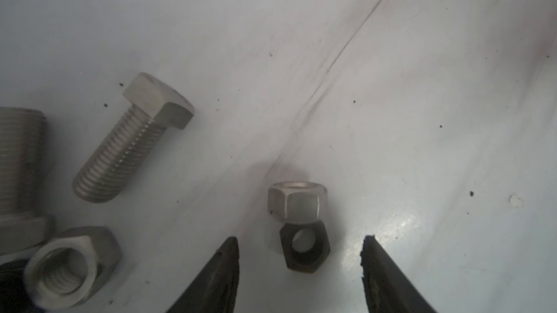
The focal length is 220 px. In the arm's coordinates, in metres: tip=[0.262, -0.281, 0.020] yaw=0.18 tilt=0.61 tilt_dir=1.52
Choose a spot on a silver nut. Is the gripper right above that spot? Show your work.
Silver nut: pixel (69, 269)
Spot straight below the gripper: (298, 249)
Offset right in the image ≈ -0.091 m
Offset up in the image ≈ -0.003 m
Image right, in the arm's axes = (cos(yaw), sin(yaw)) = (cos(0.18), sin(0.18)) = (0.984, 0.179)
Image up, in the arm's axes = (-sin(yaw), cos(yaw)) = (-0.179, 0.984)
Move = offset right * image right + offset up * image up = -0.091 * (0.984, 0.179) + (-0.003) * (-0.179, 0.984) = (-0.089, -0.019) m
New position = tip + move = (0.262, -0.281) + (-0.089, -0.019) = (0.173, -0.300) m
Distance to move = sqrt((-0.089)^2 + (-0.019)^2) = 0.091 m
Lined up (within 0.02 m)? 0.091 >= 0.02, so no
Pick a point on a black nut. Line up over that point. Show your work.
Black nut: pixel (301, 261)
Spot straight below the gripper: (298, 249)
Offset right in the image ≈ 0.001 m
Offset up in the image ≈ -0.005 m
Image right, in the arm's axes = (cos(yaw), sin(yaw)) = (cos(0.18), sin(0.18)) = (0.984, 0.179)
Image up, in the arm's axes = (-sin(yaw), cos(yaw)) = (-0.179, 0.984)
Move = offset right * image right + offset up * image up = 0.001 * (0.984, 0.179) + (-0.005) * (-0.179, 0.984) = (0.002, -0.005) m
New position = tip + move = (0.262, -0.281) + (0.002, -0.005) = (0.264, -0.286) m
Distance to move = sqrt(0.002^2 + (-0.005)^2) = 0.005 m
Lined up before the move (within 0.02 m)? 0.005 < 0.02, so yes
